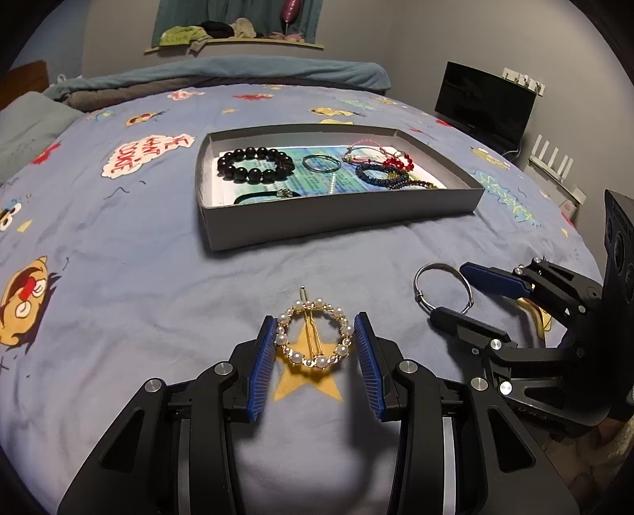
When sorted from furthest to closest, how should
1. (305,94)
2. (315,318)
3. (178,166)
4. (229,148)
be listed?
(305,94)
(229,148)
(178,166)
(315,318)

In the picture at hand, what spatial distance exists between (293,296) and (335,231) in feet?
0.229

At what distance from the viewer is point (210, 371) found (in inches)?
2.87

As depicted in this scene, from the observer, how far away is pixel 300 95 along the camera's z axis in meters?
0.688

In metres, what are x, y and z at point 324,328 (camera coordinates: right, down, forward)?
(0.004, 0.037, 0.131)

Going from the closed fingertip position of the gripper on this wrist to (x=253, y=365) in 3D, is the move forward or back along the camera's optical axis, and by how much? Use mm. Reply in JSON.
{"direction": "back", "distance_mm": 49}

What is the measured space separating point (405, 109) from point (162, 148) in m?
0.912

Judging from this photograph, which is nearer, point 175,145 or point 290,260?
point 290,260

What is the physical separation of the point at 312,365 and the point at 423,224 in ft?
0.541

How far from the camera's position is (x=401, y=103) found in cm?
91.2

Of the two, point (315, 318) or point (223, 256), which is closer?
point (315, 318)

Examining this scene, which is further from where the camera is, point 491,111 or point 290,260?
point 491,111

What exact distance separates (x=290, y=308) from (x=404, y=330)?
0.070m

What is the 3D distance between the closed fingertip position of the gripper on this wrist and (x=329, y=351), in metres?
0.016

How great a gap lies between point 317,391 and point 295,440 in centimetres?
2.8

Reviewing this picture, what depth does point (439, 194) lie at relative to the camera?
203mm

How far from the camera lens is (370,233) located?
19.2 centimetres

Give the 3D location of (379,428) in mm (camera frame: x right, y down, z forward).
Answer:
(31, 84, 99)

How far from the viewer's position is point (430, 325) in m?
0.140

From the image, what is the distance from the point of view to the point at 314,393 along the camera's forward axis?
0.109 m

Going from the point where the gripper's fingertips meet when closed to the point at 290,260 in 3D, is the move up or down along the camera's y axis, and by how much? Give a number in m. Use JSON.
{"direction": "up", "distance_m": 0.036}

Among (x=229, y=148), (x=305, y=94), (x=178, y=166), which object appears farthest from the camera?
(x=305, y=94)

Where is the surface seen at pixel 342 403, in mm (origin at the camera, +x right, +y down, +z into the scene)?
(13, 70, 107)

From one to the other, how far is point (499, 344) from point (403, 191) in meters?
0.135

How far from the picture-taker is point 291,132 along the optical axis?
0.298 meters

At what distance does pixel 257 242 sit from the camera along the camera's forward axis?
17.0cm

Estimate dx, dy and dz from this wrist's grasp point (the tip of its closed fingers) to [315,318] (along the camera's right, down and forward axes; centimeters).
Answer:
(-0.1, -0.3, 0.4)
